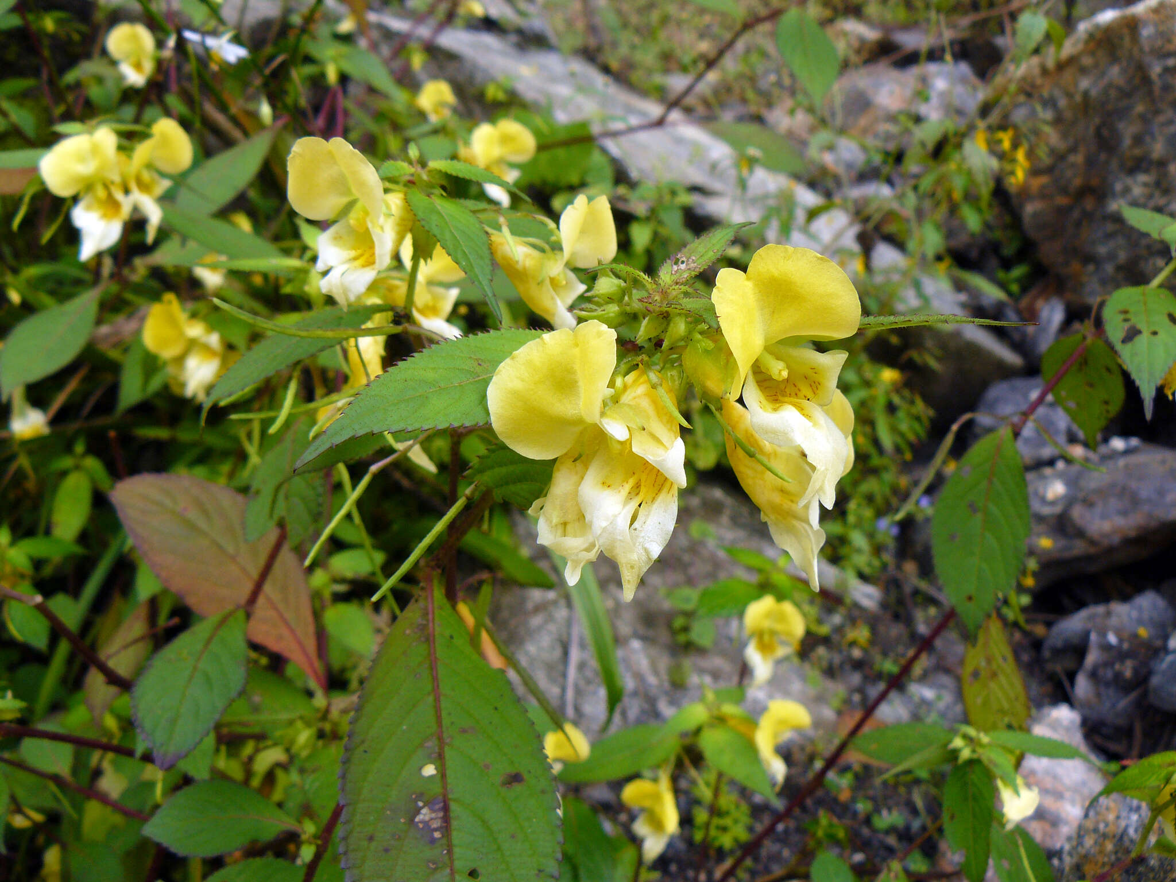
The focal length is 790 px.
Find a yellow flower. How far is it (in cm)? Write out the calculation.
Pixel: (593, 448)
Edges: (546, 335), (640, 580)
Apparent span = sqrt((640 - 546)**2 + (580 - 335)**2) = 262 px
Physical span ~ 3.6 cm
Depth = focal length * physical span / apparent span = 790 * 3.6 / 262 = 10.9 cm
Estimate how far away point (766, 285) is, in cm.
10.9
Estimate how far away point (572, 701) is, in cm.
32.8
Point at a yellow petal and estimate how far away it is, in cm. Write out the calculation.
Pixel: (783, 301)
Edges: (718, 313), (854, 289)
Apparent span = sqrt((854 - 718)**2 + (313 - 289)**2) = 138 px
Physical span ~ 1.9 cm
Depth = focal length * physical span / apparent span = 790 * 1.9 / 138 = 10.9 cm
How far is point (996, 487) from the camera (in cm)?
19.3
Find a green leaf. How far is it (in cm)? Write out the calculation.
Pixel: (427, 389)
Edges: (296, 467), (540, 333)
Apparent span = sqrt((540 - 296)**2 + (467 - 333)**2) = 278 px
Physical span ~ 3.8 cm
Depth = focal length * physical span / apparent span = 790 * 3.8 / 278 = 10.8 cm
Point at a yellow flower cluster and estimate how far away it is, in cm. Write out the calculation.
Pixel: (114, 180)
Edges: (55, 195), (190, 142)
Apparent span = sqrt((190 - 55)**2 + (195 - 142)**2) = 145 px
Physical span ~ 4.2 cm
Depth = focal length * physical span / apparent span = 790 * 4.2 / 145 = 22.9 cm
